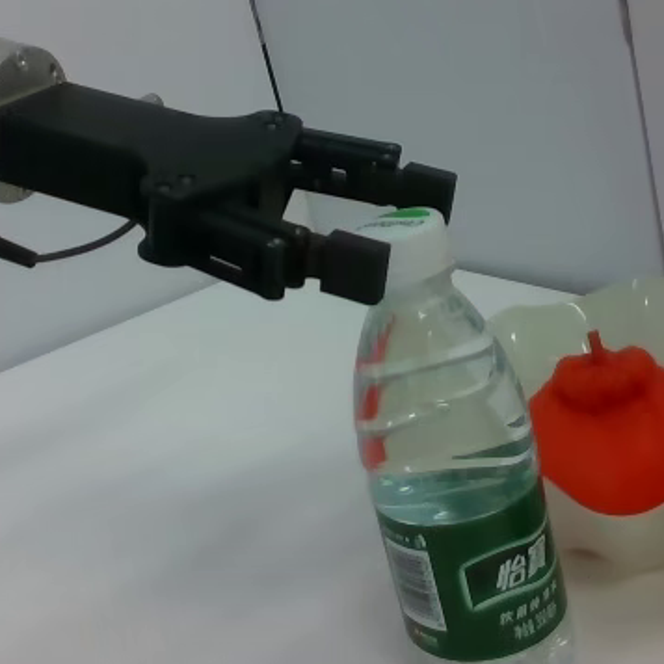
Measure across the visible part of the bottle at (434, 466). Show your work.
True size: about 5.7 cm
Edge pixels: (369, 480), (535, 446)
Size in the image = sqrt((535 - 369)^2 + (480 - 446)^2) = 169 px
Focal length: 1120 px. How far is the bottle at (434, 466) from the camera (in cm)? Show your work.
Distance from the camera = focal length * true size / size in the image = 1120 * 5.7 / 169 = 37.8 cm
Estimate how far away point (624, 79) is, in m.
0.664
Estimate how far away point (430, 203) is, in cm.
38.8
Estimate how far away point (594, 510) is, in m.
0.456
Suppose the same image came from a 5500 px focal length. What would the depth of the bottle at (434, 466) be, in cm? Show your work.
Distance from the camera = focal length * true size / size in the image = 5500 * 5.7 / 169 = 185.5 cm
